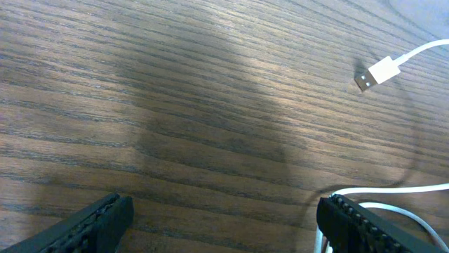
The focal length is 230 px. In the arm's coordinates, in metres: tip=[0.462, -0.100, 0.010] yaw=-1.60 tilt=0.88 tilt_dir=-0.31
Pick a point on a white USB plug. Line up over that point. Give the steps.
White USB plug: at (377, 72)
Going straight down, the gripper lands at: (211, 208)
Error right in the picture ≈ 0.118 m
Error up in the picture ≈ 0.096 m
Picture right, in the arm's axes = (cos(yaw), sin(yaw)) = (cos(-1.60), sin(-1.60)) = (-0.029, -1.000)
Picture up, in the arm's axes = (-sin(yaw), cos(yaw)) = (1.000, -0.029)
Move = error right × picture right + error up × picture up = 0.118 × (-0.029, -1.000) + 0.096 × (1.000, -0.029) = (0.093, -0.121) m
New position = tip + move = (0.462, -0.100) + (0.093, -0.121) = (0.555, -0.221) m
Length of the move = √(0.093² + (-0.121)²) = 0.153 m
Already lined up (within 0.02 m)? 0.153 ≥ 0.02, so no
